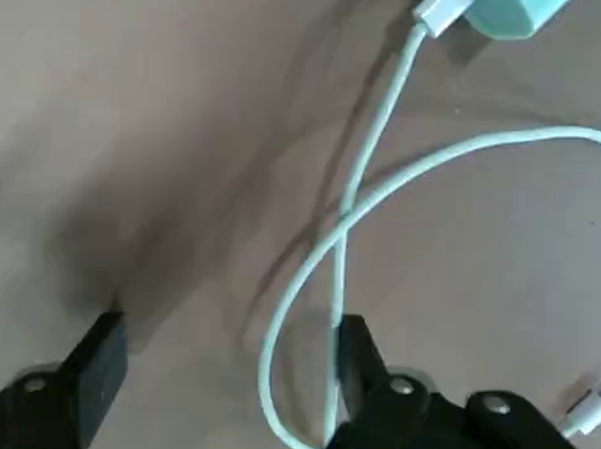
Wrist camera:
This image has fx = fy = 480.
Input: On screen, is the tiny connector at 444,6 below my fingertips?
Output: No
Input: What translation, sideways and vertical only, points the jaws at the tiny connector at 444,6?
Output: Right by 5.8 cm and up by 9.9 cm
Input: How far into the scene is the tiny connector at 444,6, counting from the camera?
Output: 12.9 cm
